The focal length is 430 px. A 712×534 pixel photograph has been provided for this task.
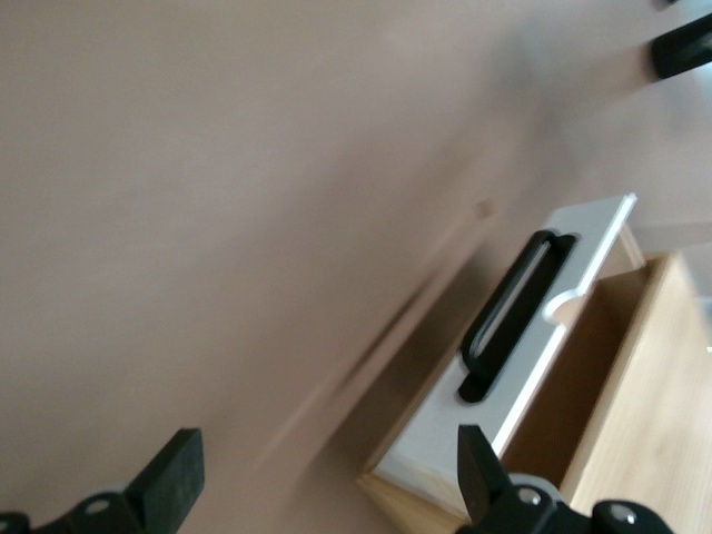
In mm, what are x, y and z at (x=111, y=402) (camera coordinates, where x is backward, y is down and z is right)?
(-316, 96, -183)

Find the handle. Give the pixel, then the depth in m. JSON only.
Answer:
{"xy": [514, 315], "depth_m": 0.360}

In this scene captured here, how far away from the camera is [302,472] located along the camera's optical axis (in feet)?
1.318

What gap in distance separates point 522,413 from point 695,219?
1130 millimetres

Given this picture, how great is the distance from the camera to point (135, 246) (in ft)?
1.096

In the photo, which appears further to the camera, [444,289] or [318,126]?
[444,289]

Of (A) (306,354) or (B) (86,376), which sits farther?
(A) (306,354)

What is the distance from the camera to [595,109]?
81.6 cm

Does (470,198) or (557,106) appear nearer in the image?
(470,198)

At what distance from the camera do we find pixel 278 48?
0.423m

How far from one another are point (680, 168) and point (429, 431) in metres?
1.118

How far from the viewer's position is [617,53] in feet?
2.937

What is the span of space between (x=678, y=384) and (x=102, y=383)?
1.651 feet

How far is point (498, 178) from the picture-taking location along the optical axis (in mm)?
616

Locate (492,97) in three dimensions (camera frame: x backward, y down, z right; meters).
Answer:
(-0.623, -0.253, 0.193)

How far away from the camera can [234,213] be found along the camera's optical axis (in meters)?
0.384

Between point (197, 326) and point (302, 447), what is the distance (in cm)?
15.2

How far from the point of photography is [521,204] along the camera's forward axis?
64.4cm
